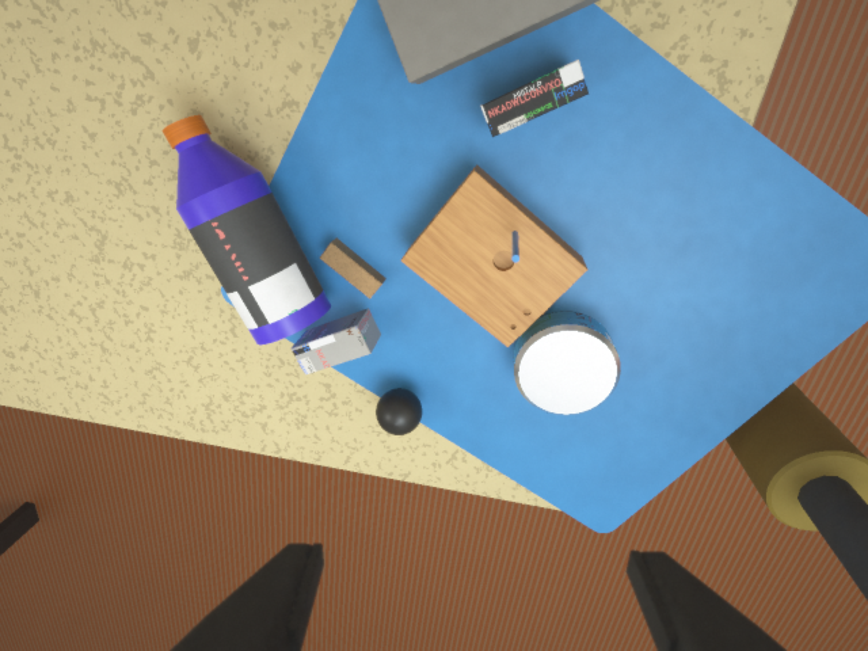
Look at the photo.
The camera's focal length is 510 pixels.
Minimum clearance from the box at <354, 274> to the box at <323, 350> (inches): 0.6
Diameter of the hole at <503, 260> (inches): 0.6
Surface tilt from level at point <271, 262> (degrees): 44
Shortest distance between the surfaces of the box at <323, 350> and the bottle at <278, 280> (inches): 0.7
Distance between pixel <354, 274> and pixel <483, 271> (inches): 4.3
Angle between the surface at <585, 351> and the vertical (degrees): 90
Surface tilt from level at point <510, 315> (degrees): 0
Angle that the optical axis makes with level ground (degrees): 64
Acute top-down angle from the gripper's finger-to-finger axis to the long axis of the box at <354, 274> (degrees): 39
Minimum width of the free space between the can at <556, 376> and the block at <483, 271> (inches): 0.3
